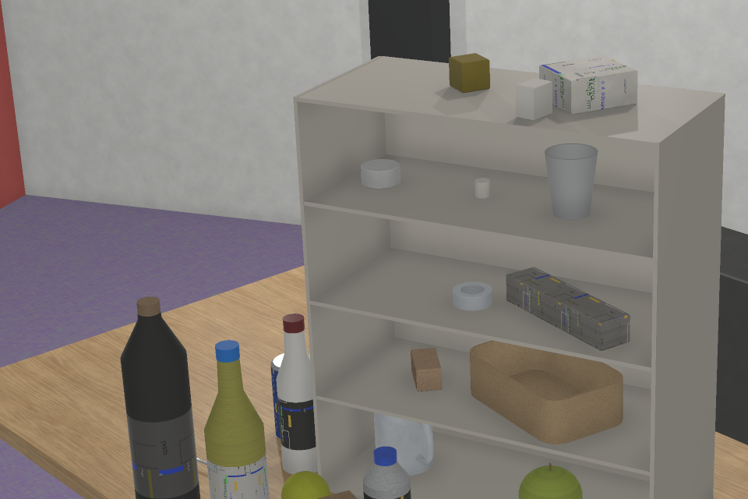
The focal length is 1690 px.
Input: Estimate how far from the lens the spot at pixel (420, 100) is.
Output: 212 cm.
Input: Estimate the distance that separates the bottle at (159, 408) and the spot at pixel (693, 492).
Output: Estimated: 71 cm.
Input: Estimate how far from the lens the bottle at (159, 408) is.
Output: Approximately 224 cm.
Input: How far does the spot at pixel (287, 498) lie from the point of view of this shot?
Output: Estimated at 226 cm.
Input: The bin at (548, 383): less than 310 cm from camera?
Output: Yes
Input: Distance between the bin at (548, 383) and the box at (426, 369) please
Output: About 17 cm.
